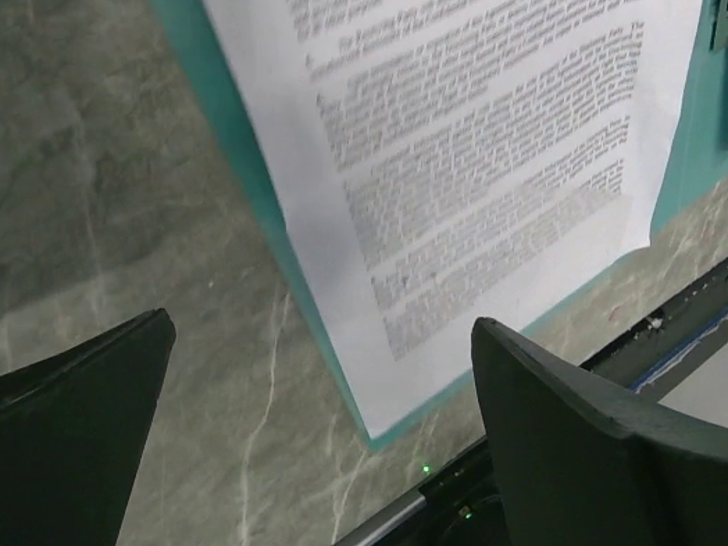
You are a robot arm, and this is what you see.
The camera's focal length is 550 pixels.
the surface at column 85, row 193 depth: 15.0 centimeters.
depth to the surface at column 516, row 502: 11.4 centimeters.
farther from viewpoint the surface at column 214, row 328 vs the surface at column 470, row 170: The surface at column 470, row 170.
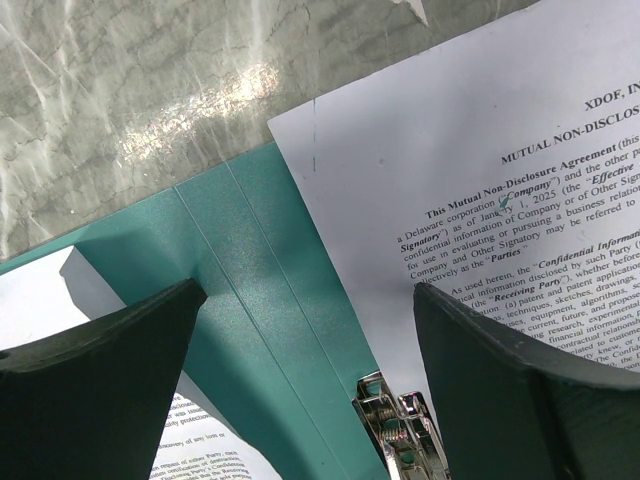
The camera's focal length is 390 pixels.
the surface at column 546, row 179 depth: 13.3 centimeters.
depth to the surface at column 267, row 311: 15.6 centimeters.
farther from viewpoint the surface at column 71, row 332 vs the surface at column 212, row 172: The surface at column 212, row 172.
